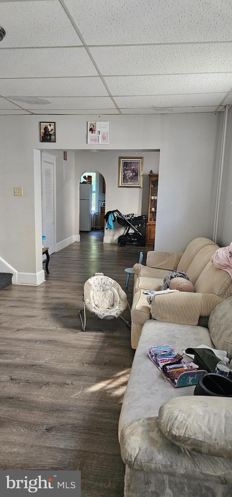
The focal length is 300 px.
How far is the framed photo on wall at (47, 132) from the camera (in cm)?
434.4
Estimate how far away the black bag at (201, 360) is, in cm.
180.7
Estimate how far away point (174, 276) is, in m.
3.240
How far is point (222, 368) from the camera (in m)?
1.631
